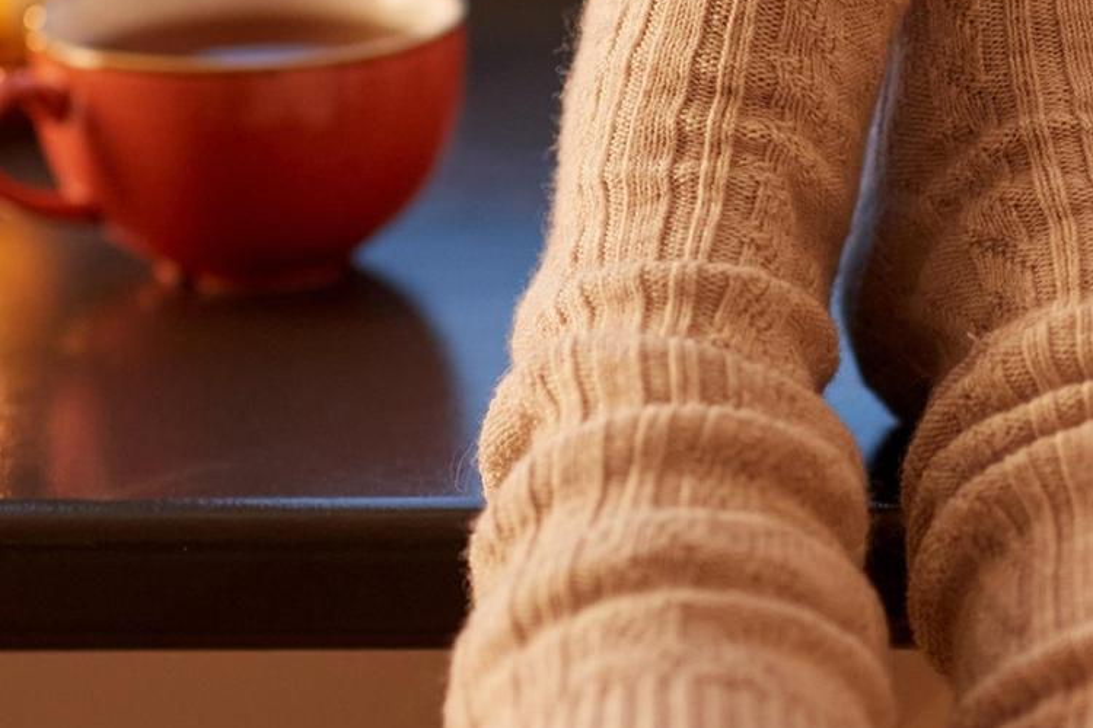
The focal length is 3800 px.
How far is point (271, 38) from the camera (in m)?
0.92
